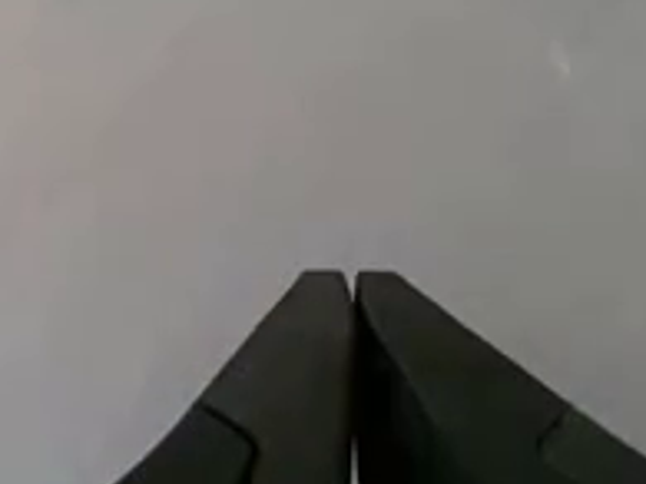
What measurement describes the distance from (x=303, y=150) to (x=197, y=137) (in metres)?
0.020

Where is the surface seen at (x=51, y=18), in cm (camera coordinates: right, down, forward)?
(-5.4, -4.4, 20.6)

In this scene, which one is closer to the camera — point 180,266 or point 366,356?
point 366,356

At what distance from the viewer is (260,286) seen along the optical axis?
18.1 centimetres

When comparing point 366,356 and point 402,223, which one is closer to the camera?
point 366,356

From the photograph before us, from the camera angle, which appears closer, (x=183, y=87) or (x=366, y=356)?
(x=366, y=356)

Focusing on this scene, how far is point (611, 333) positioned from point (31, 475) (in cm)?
9.7

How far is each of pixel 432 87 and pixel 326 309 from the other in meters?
0.097

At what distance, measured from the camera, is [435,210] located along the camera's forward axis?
0.178 m

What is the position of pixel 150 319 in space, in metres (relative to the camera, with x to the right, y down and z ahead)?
(-0.030, 0.013, 0.184)

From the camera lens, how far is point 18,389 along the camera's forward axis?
186 millimetres

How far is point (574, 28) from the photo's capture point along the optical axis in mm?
181

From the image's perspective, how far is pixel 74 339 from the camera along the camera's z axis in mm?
186

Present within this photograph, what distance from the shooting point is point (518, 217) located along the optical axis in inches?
6.84

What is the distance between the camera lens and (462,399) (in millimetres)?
78

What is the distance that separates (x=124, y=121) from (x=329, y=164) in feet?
0.133

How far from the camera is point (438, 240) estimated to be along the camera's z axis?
0.577ft

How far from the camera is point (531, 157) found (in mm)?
176

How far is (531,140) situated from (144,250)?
0.069 m

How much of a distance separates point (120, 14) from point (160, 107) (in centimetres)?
2.3

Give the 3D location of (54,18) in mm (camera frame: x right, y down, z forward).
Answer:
(-53, -44, 207)
